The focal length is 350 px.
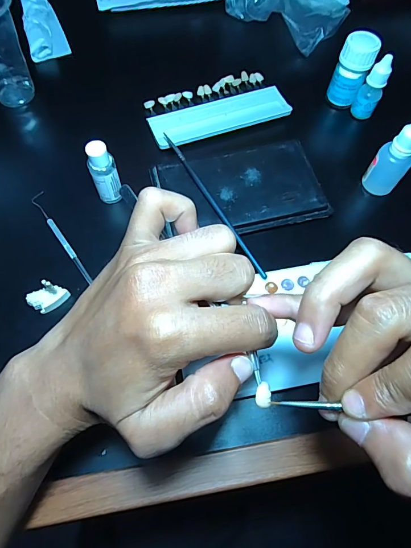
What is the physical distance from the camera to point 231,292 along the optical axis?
0.171 meters

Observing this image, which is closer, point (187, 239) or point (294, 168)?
point (187, 239)

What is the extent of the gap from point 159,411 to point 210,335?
0.134 ft

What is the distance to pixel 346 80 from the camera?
361mm

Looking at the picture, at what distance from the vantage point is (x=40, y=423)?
0.173 meters

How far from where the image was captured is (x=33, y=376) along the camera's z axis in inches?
7.07

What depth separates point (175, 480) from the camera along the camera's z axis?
0.771ft

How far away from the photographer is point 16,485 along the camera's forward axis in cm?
17.7

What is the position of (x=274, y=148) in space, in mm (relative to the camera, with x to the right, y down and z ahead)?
(69, -126, 349)

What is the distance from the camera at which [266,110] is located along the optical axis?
37.6 cm

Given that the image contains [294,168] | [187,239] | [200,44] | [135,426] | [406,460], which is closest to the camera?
[406,460]

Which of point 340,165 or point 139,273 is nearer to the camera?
point 139,273

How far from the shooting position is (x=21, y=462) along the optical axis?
0.173 meters

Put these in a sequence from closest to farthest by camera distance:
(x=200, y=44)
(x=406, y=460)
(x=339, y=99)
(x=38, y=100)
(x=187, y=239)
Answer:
(x=406, y=460)
(x=187, y=239)
(x=339, y=99)
(x=38, y=100)
(x=200, y=44)

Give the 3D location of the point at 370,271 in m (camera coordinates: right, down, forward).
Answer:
(0.067, -0.001, 0.142)

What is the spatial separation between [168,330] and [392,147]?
27.3 cm

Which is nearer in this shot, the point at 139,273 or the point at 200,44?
the point at 139,273

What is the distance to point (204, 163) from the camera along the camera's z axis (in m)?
0.333

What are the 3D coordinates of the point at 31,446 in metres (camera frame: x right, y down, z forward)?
(-0.086, 0.086, 0.173)

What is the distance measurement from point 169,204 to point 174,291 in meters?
0.051

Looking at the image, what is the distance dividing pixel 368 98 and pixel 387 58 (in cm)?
3.8

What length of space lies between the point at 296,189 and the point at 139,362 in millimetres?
241
